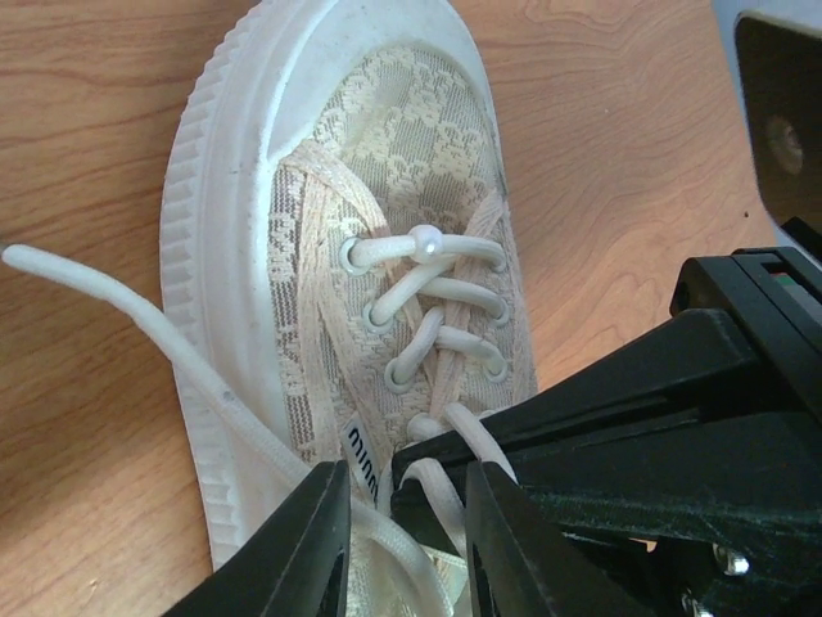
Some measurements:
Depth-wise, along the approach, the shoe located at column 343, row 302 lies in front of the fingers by 30mm.
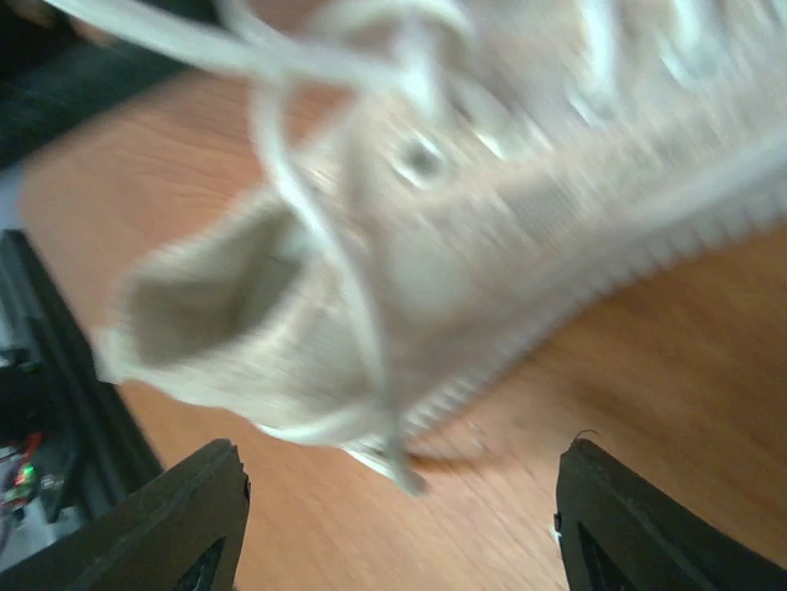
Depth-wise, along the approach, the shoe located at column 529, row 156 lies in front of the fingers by 15mm.
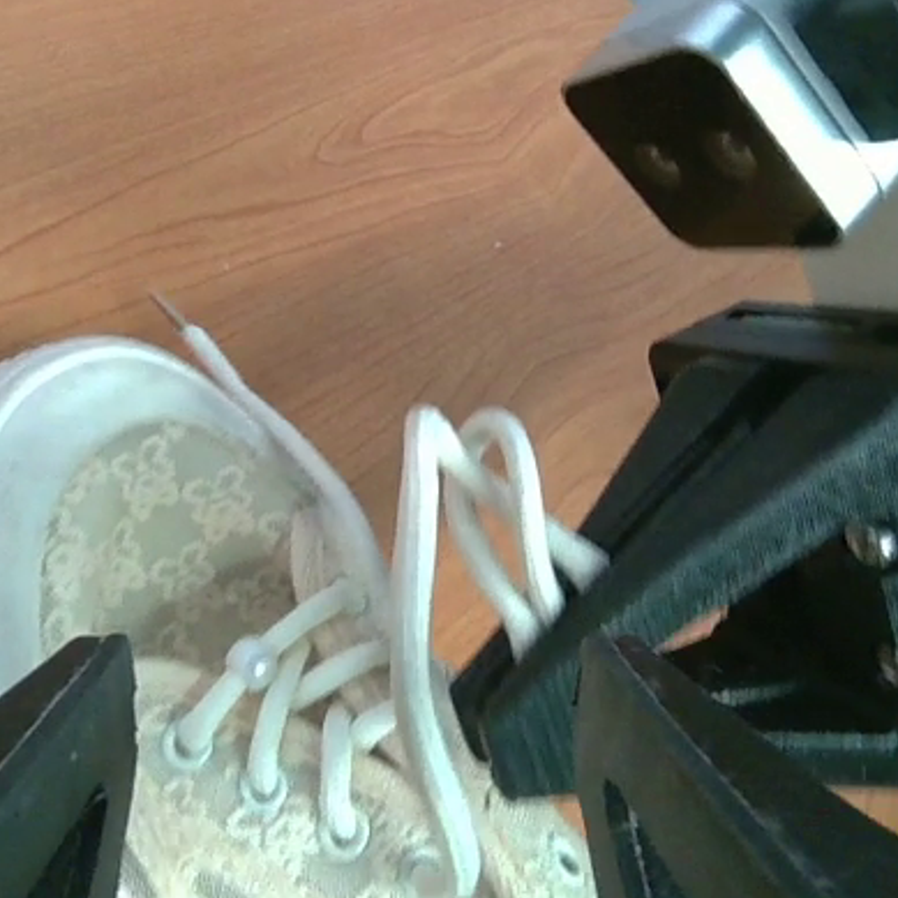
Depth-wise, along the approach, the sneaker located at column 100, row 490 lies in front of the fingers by 81mm.
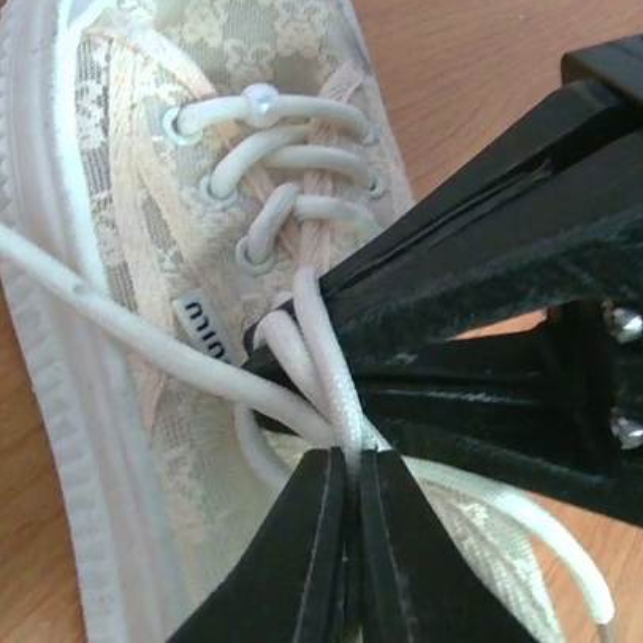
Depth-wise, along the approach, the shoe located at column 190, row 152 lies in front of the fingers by 55mm.
